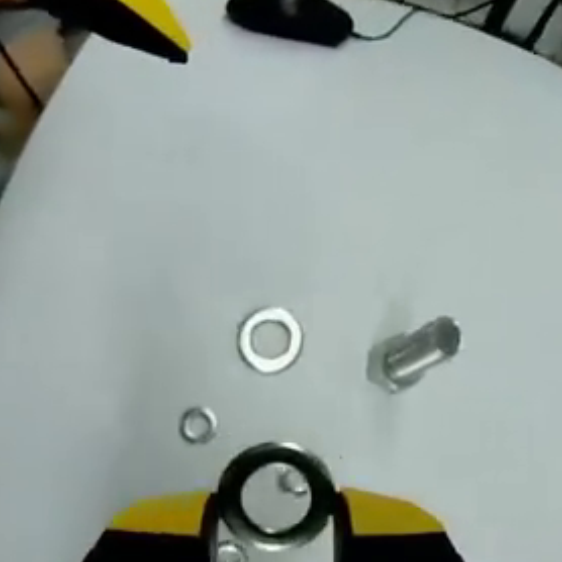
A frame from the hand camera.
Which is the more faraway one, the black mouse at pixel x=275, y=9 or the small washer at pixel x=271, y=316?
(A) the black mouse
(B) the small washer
A
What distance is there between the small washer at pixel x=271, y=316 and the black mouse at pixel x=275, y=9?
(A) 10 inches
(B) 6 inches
A
